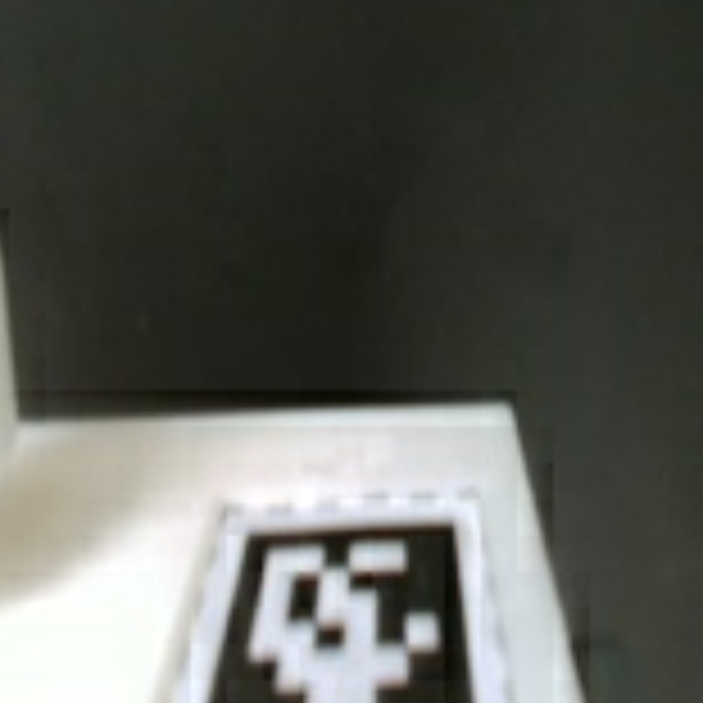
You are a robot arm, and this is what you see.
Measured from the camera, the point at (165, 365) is 13.9 centimetres away.
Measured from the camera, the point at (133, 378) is 13.9 centimetres away.
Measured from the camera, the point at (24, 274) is 13.6 centimetres away.
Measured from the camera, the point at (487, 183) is 12.9 centimetres away.
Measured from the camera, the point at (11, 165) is 13.2 centimetres away.
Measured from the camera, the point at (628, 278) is 13.1 centimetres away.
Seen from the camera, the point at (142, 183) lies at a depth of 13.2 centimetres.
